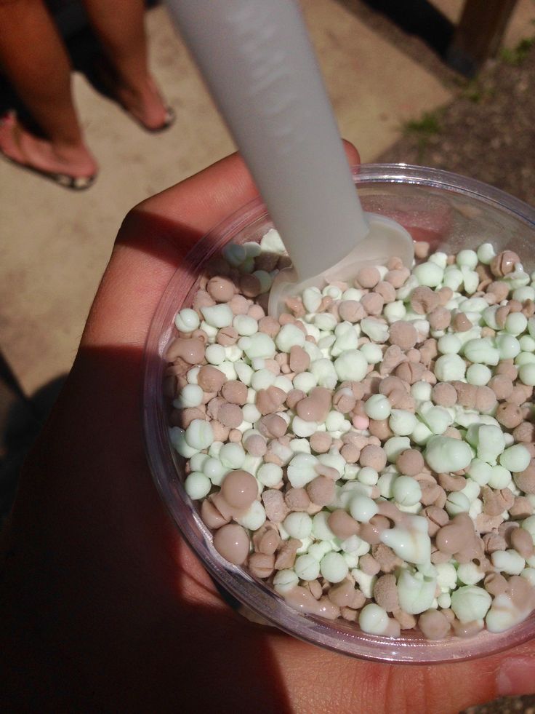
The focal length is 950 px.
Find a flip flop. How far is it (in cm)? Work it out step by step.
Pixel: (155, 129)
Opposite edges: (123, 110), (174, 121)
Size in the image = sqrt((174 - 123)**2 + (121 - 110)**2) = 52 px
Physical size ~ 8.5 cm
Depth = focal length * physical size / size in the image = 950 * 8.5 / 52 = 155.3 cm
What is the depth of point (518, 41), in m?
1.58
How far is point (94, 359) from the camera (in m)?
0.99
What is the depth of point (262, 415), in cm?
90.4
